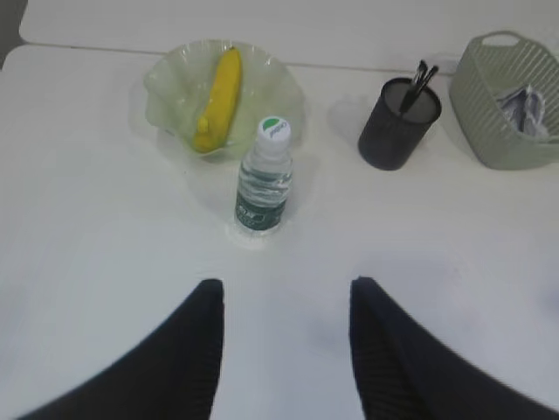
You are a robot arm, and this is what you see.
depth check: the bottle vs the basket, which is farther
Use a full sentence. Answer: Between the bottle and the basket, the more distant from the lens is the basket.
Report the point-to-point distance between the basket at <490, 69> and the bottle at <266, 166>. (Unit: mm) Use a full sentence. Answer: A string stretched from the basket at <490, 69> to the bottle at <266, 166> would measure 520 millimeters.
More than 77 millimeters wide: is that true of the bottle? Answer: no
